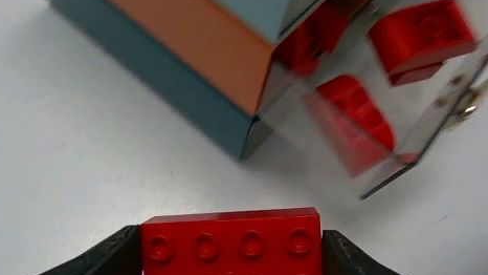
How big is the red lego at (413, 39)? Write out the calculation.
Real size ≈ 5.4 cm
Opposite edges: (378, 54), (464, 18)
Size in the image = √((464 − 378)² + (54 − 18)²) = 93 px
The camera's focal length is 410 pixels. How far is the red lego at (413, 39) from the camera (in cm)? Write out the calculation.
Distance from the camera = focal length × real size ÷ size in the image = 410 × 5.4 ÷ 93 = 23.8 cm
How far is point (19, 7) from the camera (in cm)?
36.3
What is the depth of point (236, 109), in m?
0.269
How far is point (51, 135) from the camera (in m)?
0.332
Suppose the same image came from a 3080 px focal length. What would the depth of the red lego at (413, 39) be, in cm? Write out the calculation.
Distance from the camera = focal length × real size ÷ size in the image = 3080 × 5.4 ÷ 93 = 178.8 cm
